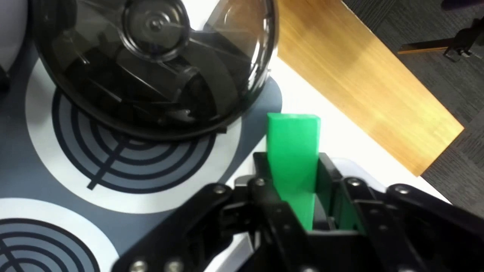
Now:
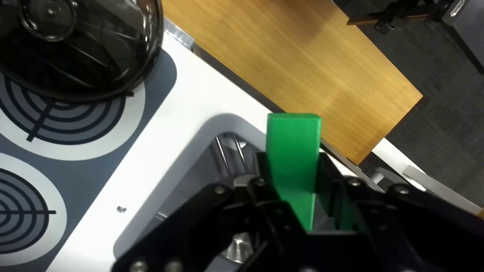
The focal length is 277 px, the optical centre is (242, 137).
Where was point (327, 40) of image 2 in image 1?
[364, 69]
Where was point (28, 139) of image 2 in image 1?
[90, 186]
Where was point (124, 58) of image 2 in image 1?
[226, 86]
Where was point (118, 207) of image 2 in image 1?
out of view
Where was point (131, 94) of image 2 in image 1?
[224, 131]
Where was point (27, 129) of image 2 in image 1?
[89, 174]
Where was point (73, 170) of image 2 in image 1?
[138, 226]
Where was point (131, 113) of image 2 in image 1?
[220, 155]
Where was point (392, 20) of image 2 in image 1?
[470, 47]
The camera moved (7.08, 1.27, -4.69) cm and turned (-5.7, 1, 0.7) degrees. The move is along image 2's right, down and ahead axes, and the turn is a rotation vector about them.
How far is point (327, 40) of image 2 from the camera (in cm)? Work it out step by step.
Same point in image 1: (364, 69)
Lens distortion: small
Without the rotation = (364, 69) rotated by (5.7, -1, -0.7) degrees = (361, 38)
Parallax in x = 361 - 327 = 34 px
Pixels from centre = 361 - 242 = 119 px
Depth = (focal length * move right - pixels from centre * move ahead) / parallax = (277 * 7.08 - 119 * (-4.69)) / 34 = (1961.16 - (-558.11)) / 34 = 2519.27 / 34 = 74.1 cm
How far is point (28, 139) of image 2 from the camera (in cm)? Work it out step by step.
Same point in image 1: (90, 186)
Lens distortion: small
Without the rotation = (90, 186) rotated by (5.7, -1, -0.7) degrees = (86, 160)
Parallax in x = 86 - 28 = 58 px
Pixels from centre = 86 - 242 = -156 px
Depth = (focal length * move right - pixels from centre * move ahead) / parallax = (277 * 7.08 - (-156) * (-4.69)) / 58 = (1961.16 - 731.64) / 58 = 1229.52 / 58 = 21.2 cm
